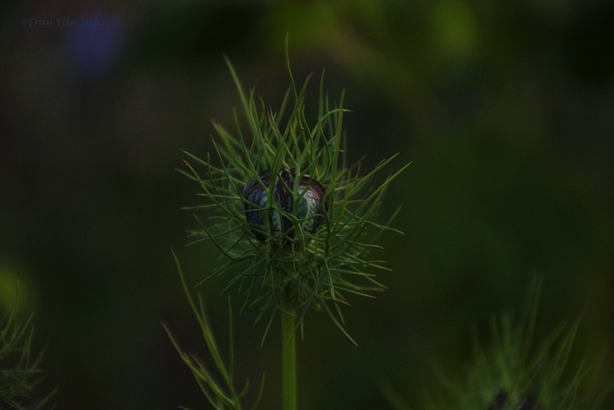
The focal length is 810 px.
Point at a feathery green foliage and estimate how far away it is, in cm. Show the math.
Location: (293, 249)
Opposite edges: (226, 59), (349, 337)
Span in the image = √((349 − 226)² + (337 − 59)²) = 304 px
Actual span ≈ 5.0 cm
Distance = focal length × actual span ÷ span in the image = 810 × 5.0 ÷ 304 = 13.3 cm
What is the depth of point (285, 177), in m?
0.129
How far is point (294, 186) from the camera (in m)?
0.126
